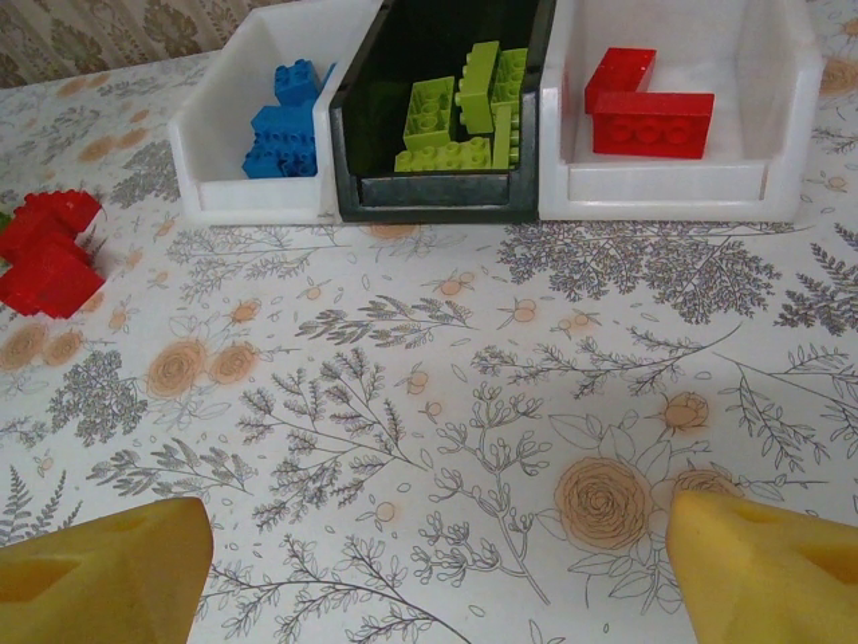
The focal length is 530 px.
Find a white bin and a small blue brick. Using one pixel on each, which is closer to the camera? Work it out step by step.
White bin: pixel (748, 52), depth: about 30.8 cm
Small blue brick: pixel (296, 83), depth: about 39.9 cm
Compare the depths: 30.8 < 39.9
Answer: white bin
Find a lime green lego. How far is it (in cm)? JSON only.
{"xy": [477, 74], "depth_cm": 35.8}
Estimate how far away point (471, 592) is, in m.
0.216
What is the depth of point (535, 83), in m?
0.265
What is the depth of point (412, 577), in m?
0.225
